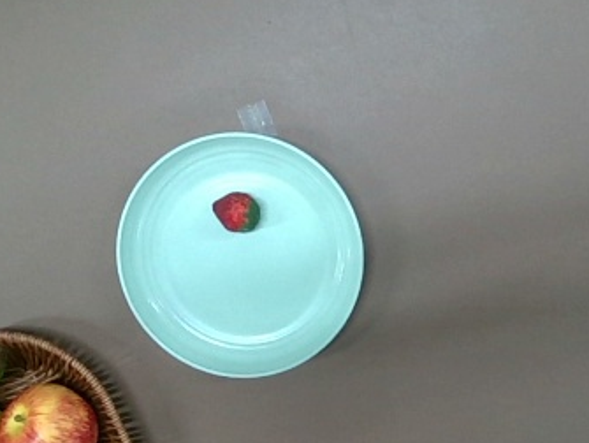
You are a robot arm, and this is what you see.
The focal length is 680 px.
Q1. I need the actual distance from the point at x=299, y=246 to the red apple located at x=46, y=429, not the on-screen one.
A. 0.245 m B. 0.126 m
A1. A. 0.245 m

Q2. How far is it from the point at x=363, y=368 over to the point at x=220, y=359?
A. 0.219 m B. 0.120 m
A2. B. 0.120 m

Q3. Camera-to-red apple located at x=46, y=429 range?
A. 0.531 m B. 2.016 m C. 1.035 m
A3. A. 0.531 m

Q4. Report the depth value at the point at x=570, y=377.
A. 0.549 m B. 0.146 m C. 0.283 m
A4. A. 0.549 m

